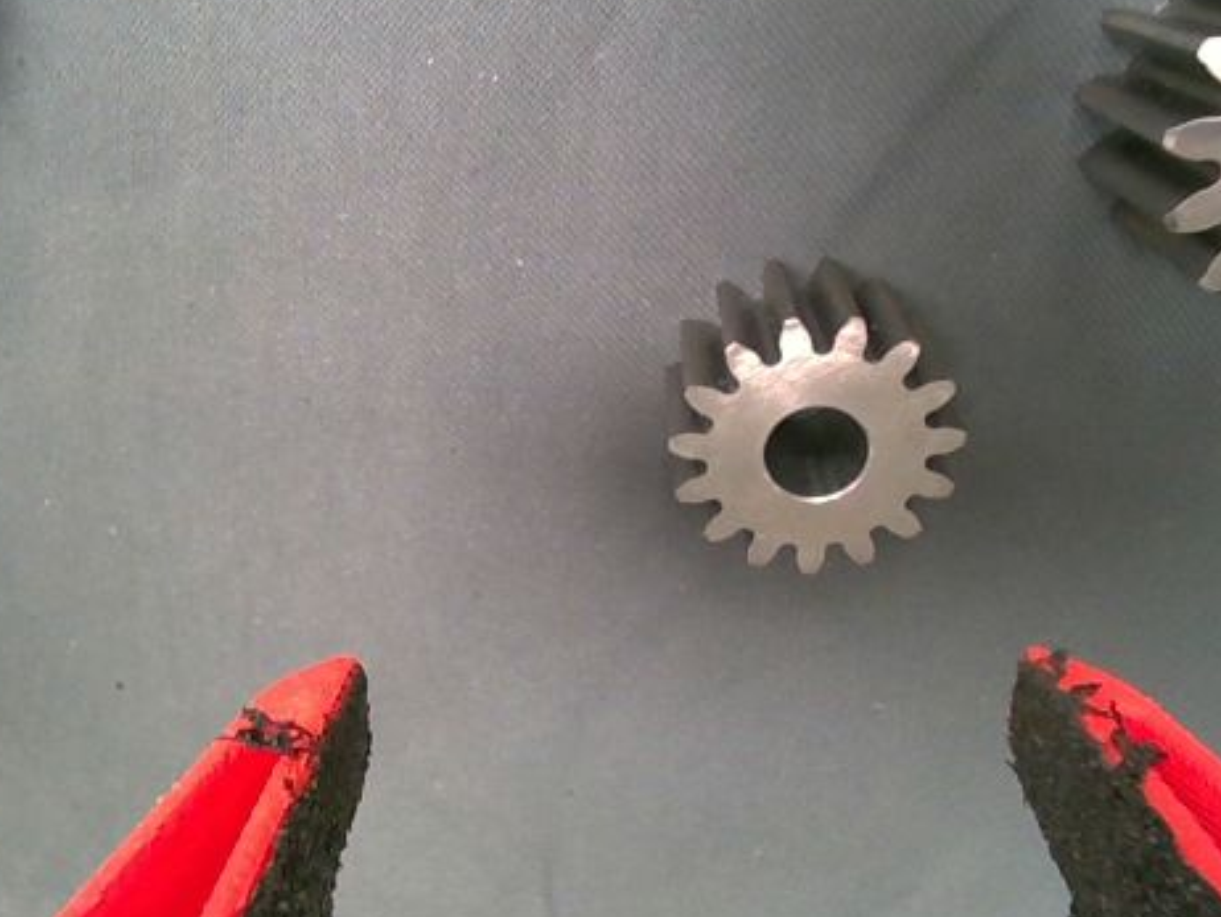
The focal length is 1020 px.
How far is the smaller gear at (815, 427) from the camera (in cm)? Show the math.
Actual span ≈ 4.2 cm
Opposite edges: (808, 282), (822, 564)
Span in the image = √((822 - 808)² + (564 - 282)²) = 282 px
Depth = focal length × actual span / span in the image = 1020 × 4.2 / 282 = 15.2 cm
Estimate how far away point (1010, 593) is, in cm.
18.0
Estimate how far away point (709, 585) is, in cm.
18.2
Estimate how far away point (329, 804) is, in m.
0.079
